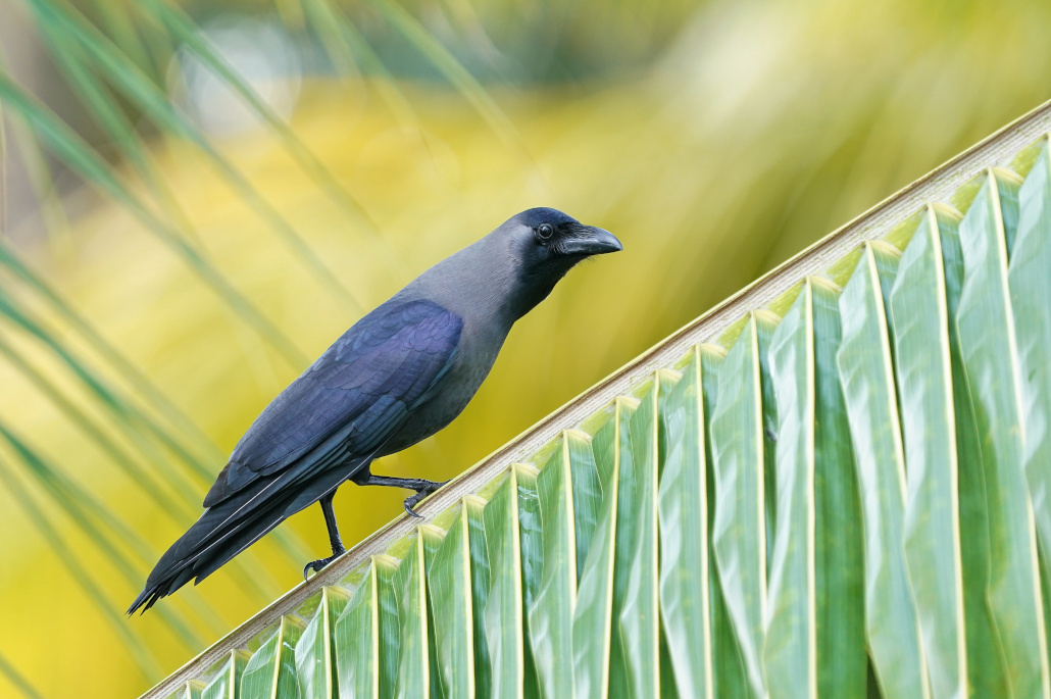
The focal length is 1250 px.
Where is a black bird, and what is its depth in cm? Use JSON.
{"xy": [381, 393], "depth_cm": 75.9}
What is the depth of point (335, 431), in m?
0.733
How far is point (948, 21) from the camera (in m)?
1.023
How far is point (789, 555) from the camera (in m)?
0.476
